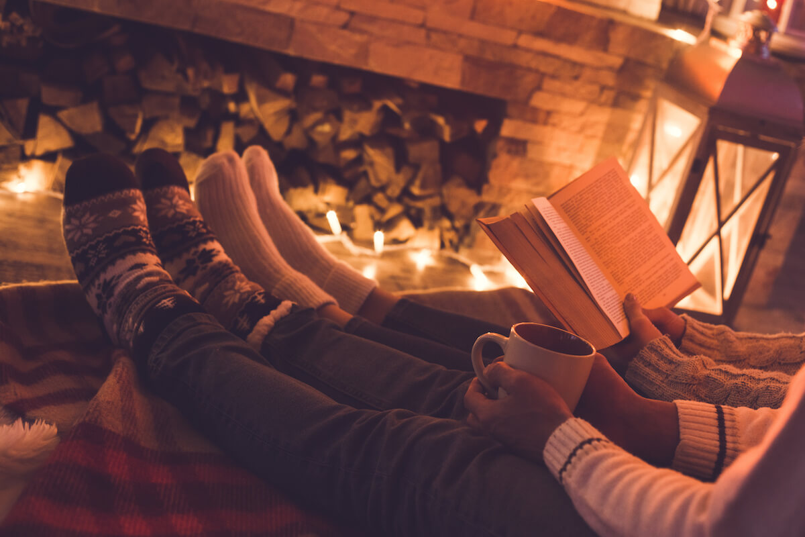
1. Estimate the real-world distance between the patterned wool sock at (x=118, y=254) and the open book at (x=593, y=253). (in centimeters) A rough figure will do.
Roughly 51 cm
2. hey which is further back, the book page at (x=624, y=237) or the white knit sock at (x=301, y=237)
The white knit sock
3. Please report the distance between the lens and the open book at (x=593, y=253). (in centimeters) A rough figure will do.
Roughly 70 cm
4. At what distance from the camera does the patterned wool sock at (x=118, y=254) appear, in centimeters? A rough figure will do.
Roughly 78 cm
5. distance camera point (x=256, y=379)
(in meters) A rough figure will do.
Roughly 0.60 m
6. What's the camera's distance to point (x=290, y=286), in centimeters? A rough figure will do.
Roughly 86 cm
